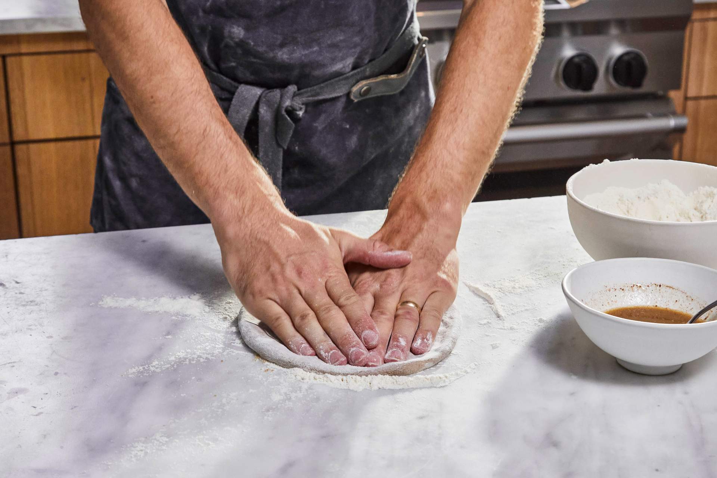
| the oven door handle near 594,129 to the apron strap near 295,98 straight line | 3.1 feet |
| 3D distance between the spot at pixel 296,136 and the round pizza dough near 318,366 | 1.7 feet |
| camera range to the oven door handle near 594,129 | 7.2 feet |
| the apron strap near 295,98 camera depth | 4.7 feet |
| depth to the round pizza dough near 318,366 | 3.4 feet |
| the spot at pixel 51,393-to-spot at pixel 69,164 depth gap | 3.7 feet |
| the spot at pixel 296,136 camera distance | 4.8 feet |
| the spot at pixel 293,80 camera distance | 4.7 feet |
